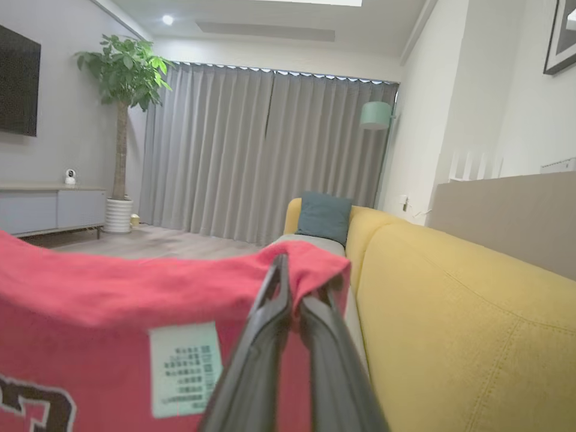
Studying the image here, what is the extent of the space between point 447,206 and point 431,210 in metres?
0.220

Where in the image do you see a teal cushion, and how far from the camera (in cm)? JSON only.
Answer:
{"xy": [324, 217], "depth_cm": 263.4}

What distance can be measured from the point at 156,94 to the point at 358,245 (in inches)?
106.44

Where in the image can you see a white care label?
[185, 369]

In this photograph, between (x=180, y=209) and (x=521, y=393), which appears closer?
(x=521, y=393)

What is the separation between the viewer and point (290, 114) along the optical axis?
3.605 meters

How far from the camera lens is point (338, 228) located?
2.598 metres

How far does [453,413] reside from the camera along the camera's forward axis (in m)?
0.348

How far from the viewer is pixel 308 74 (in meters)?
3.521

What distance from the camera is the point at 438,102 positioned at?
1.777m

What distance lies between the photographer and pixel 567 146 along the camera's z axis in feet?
3.335

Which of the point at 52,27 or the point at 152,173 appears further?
the point at 152,173

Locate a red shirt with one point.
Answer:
(59,300)

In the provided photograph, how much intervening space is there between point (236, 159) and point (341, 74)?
1552 millimetres

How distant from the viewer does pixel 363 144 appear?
3494mm

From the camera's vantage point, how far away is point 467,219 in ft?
3.692

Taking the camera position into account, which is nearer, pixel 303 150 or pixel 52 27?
pixel 52 27

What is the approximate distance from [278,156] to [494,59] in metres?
2.441

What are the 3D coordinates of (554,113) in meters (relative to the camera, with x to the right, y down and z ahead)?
(1.031, -0.399, 1.127)

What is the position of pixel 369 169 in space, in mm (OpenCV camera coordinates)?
(958, -540, 3497)
